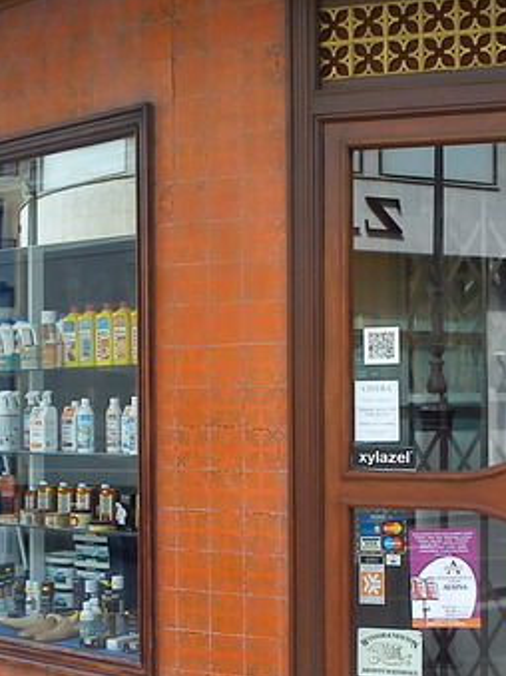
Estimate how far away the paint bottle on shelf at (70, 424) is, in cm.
613.3
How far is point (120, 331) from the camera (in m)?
5.746
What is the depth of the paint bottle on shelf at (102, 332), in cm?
586.7
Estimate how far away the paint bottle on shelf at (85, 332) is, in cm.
599.2
